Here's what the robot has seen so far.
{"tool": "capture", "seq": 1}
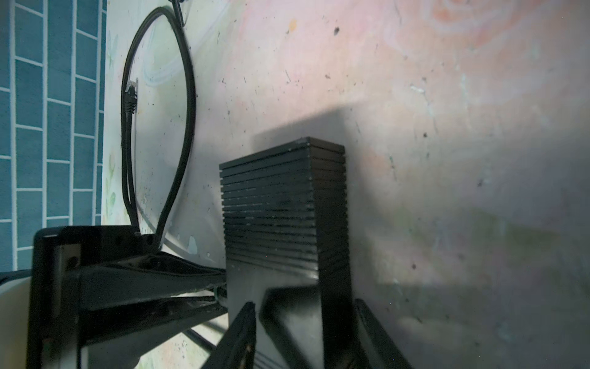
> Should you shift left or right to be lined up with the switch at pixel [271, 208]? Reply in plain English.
My answer: left.
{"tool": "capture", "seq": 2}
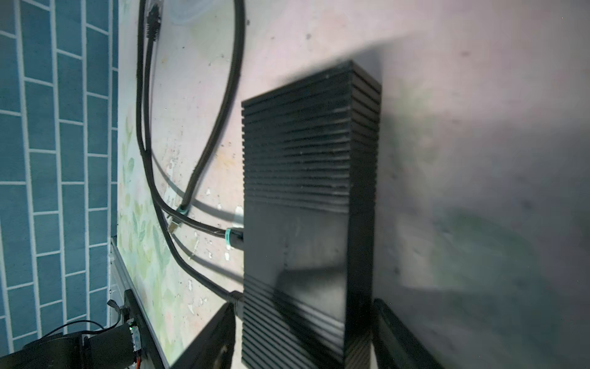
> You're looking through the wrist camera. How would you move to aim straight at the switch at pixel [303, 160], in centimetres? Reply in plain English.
Just 0.3 cm right and 5.9 cm up.
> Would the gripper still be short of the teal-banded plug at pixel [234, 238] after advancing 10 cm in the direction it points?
no
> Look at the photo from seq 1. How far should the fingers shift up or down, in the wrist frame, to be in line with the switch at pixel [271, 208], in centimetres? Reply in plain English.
Moving 4.1 cm up aligns it.
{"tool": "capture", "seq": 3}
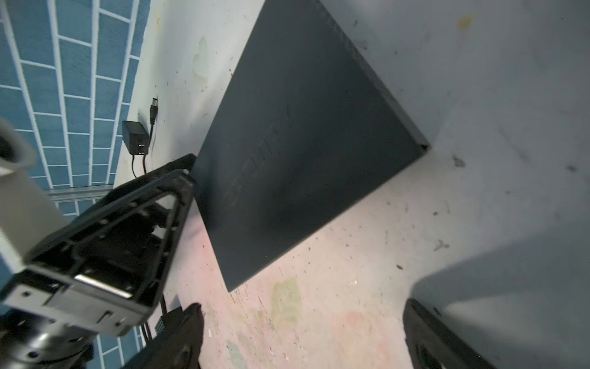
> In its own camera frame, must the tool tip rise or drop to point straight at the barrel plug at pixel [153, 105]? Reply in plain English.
Up, toward the barrel plug at pixel [153, 105].
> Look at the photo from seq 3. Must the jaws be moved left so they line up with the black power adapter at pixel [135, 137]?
yes
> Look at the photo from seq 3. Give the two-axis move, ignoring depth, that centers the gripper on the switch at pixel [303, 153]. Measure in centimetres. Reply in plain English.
0.3 cm right and 5.8 cm up in the gripper frame.
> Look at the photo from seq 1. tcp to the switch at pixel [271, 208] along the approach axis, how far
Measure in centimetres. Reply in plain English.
I'd say 1.8 cm.
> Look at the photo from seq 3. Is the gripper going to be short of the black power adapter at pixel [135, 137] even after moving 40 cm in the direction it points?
no
